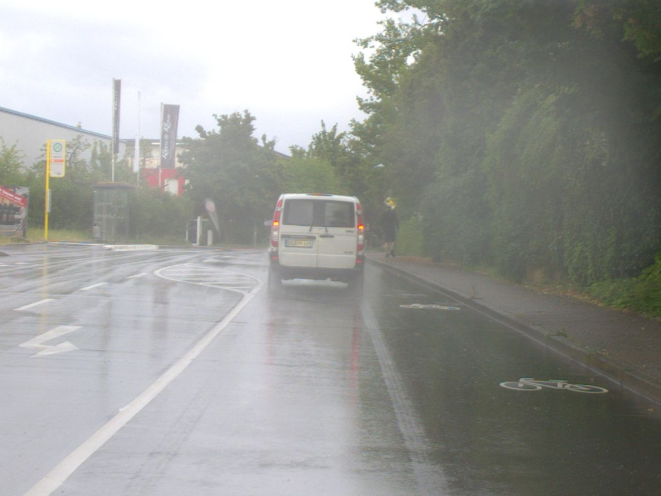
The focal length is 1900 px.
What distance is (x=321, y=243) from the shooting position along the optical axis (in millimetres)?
35529

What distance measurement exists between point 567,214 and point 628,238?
168 inches

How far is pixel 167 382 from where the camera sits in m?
16.5

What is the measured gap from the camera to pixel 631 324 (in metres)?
26.1

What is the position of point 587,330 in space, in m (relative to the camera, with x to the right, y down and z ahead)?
(3.34, 1.07, 24.91)

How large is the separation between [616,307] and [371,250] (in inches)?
258

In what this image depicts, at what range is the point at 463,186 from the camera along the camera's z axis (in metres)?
49.6

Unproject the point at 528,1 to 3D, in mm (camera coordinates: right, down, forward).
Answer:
(2829, -3495, 27272)

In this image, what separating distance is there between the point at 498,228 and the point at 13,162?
34.2 m

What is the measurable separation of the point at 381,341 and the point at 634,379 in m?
16.7

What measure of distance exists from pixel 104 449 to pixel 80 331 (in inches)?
410

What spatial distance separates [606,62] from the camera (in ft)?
87.1

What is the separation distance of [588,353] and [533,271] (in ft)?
56.7

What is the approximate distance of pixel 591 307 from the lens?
1201 inches

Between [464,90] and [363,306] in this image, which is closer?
[363,306]

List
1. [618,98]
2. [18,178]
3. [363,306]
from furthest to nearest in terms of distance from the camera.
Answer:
[18,178]
[363,306]
[618,98]

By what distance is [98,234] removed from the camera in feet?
260

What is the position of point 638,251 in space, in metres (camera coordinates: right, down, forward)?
(5.03, 0.05, 31.30)

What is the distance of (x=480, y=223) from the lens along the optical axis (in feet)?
159

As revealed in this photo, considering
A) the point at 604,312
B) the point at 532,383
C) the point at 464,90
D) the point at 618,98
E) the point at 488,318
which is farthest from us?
the point at 464,90

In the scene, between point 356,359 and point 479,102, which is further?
point 479,102

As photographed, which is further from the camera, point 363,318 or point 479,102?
point 479,102

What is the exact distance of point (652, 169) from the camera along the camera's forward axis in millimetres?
30563
